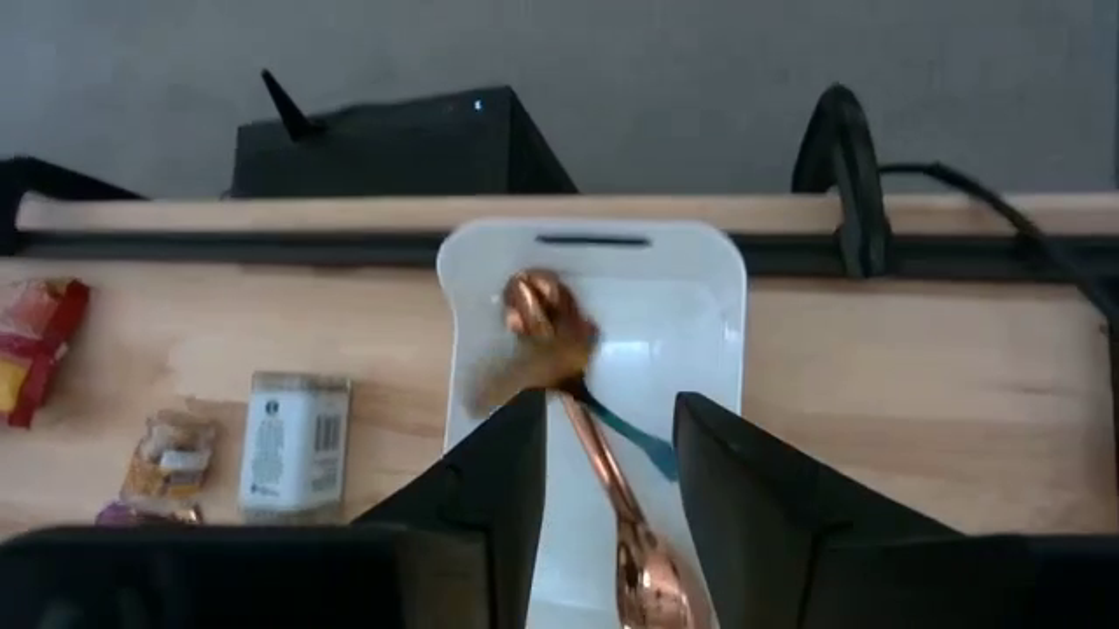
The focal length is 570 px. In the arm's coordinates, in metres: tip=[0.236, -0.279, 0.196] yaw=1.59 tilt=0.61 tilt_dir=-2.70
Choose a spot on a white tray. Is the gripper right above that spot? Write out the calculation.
White tray: at (661, 289)
Going straight down, the gripper lands at: (684, 423)
Offset right in the image: about -0.010 m
Offset up in the image: about 0.073 m
Image right, in the arm's axes = (cos(yaw), sin(yaw)) = (cos(1.59), sin(1.59)) = (-0.019, 1.000)
Image up, in the arm's axes = (-sin(yaw), cos(yaw)) = (-1.000, -0.019)
Move = offset right * image right + offset up * image up = -0.010 * (-0.019, 1.000) + 0.073 * (-1.000, -0.019) = (-0.073, -0.011) m
Target = tip + move = (0.236, -0.279) + (-0.073, -0.011) = (0.163, -0.290) m
Length of the move = sqrt((-0.073)^2 + (-0.011)^2) = 0.074 m
Lined up (within 0.02 m)? 0.074 >= 0.02, so no
